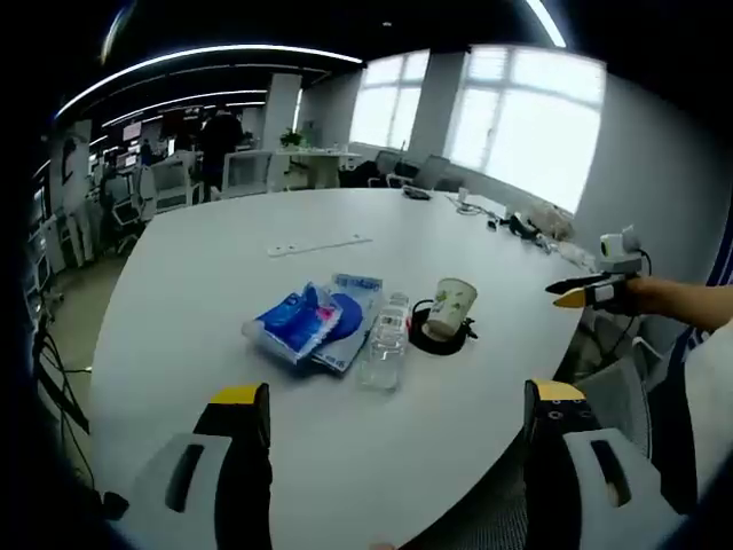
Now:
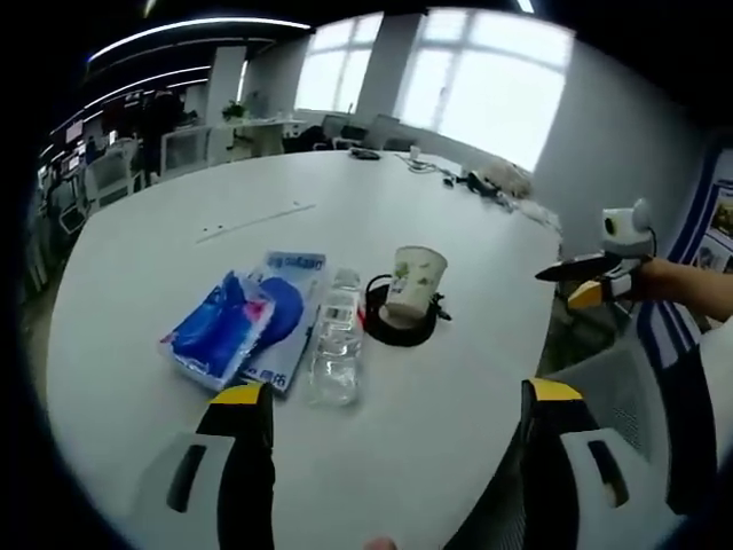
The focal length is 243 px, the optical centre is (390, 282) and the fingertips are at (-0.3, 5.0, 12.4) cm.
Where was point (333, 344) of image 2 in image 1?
[387, 340]
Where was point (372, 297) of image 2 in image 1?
[417, 316]
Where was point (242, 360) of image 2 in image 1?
[315, 344]
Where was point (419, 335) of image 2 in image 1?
[451, 347]
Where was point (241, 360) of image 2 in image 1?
[314, 344]
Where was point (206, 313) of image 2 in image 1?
[286, 310]
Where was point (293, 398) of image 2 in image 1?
[348, 378]
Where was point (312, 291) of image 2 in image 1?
[370, 307]
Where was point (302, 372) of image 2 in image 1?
[358, 361]
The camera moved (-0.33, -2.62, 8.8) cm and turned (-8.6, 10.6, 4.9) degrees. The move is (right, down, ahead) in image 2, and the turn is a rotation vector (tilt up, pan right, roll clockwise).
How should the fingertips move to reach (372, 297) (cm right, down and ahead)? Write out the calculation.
Same point in image 1: (417, 316)
Lens distortion: small
Corrected for the turn = (417, 316) rotated by (8.6, -10.6, -4.9) degrees = (373, 279)
Parallax in y = 279 − 297 = -18 px
Pixels from centre = 279 − 282 = -3 px
Depth = (focal length × move down − pixels from centre × move ahead) / parallax = (243 × (-2.62) − (-3) × 8.8) / (-18) = (-636.66 − (-26.4)) / (-18) = -610.26 / (-18) = 33.9 cm
Right of the camera = (x − centre x) × depth / focal length = (372 − 390) × 33.9 / 243 = -2.5 cm
Down from the camera = (y − centre y) × depth / focal length = (297 − 282) × 33.9 / 243 = 2.1 cm
Offset = (right, down, depth) − fingertips = (-2.5, 2.1, 33.9) − (-0.3, 5.0, 12.4) = (-2.2, -2.9, 21.5) cm
Would the fingertips close on that exact spot? no
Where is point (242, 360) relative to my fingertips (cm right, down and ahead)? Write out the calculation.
Same point in image 1: (315, 344)
Lens distortion: too large to triangulate
Depth by eye ≈ 19.0 cm
Right of the camera ≈ -14.0 cm
Down from the camera ≈ 7.4 cm
Offset = (right, down, depth) − fingertips = (-14.0, 7.4, 19.0) − (-0.3, 5.0, 12.4) = (-13.7, 2.4, 6.6) cm
Would the fingertips close on that exact spot? no
